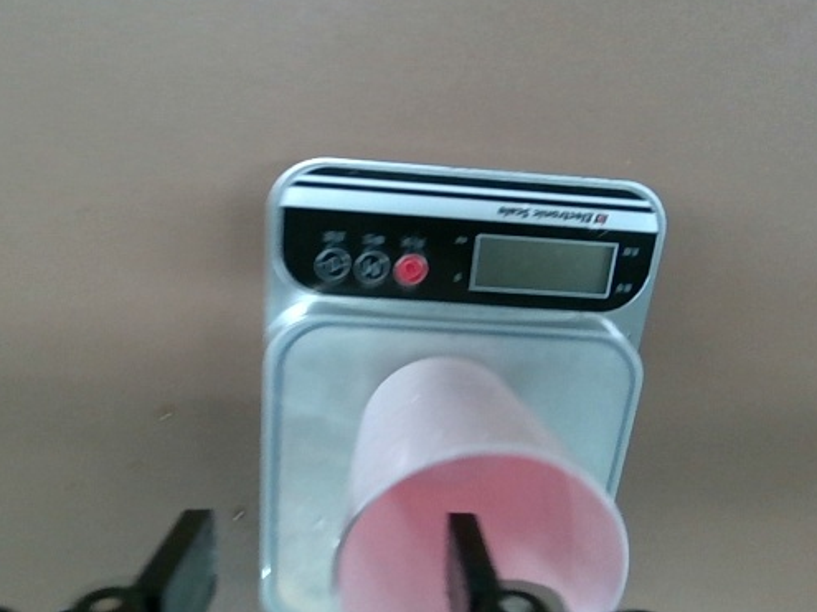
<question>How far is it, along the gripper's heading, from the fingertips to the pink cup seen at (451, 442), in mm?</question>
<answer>The pink cup seen at (451, 442): 16 millimeters.</answer>
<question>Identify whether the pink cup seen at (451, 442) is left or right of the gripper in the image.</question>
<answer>Right, no doubt.</answer>
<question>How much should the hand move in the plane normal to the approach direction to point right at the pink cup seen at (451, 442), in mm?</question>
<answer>Move the gripper 33 millimeters right and 22 millimeters up.</answer>
